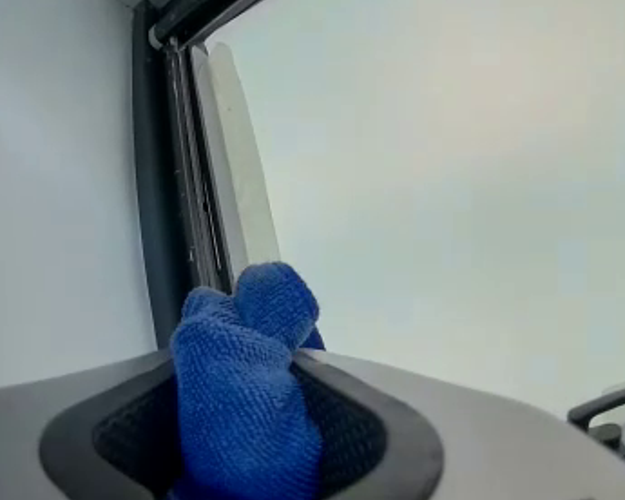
In this photo, does pixel 281,437 lie less than 10 cm from the point the shot was taken from? Return a boolean.
True
Please determine whether pixel 225,216 is closer to the camera than pixel 238,450. Return a boolean.
False
Checking: how far is pixel 28,410 from my camera right now in cm? No need to be exact. Digits only.
4
distance from pixel 200,73 to pixel 28,410 in cm? No need to be exact. Digits only.
51
How far away does pixel 220,167 sit from the point where this was shot in cm? No need to be exact. Digits only.
39
